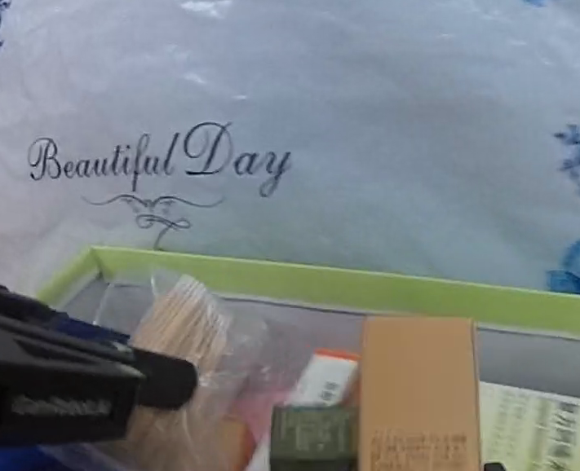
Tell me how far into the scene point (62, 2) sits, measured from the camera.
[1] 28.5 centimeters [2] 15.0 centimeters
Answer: [1] 28.5 centimeters
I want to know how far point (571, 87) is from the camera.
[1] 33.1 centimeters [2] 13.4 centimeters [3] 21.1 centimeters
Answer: [3] 21.1 centimeters
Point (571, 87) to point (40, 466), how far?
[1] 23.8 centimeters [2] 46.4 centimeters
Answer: [1] 23.8 centimeters
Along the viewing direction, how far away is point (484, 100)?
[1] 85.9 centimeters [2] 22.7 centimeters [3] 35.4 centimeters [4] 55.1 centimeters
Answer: [2] 22.7 centimeters
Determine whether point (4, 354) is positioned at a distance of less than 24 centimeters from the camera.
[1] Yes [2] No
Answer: [1] Yes
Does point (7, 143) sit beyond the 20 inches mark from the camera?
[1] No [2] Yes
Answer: [1] No
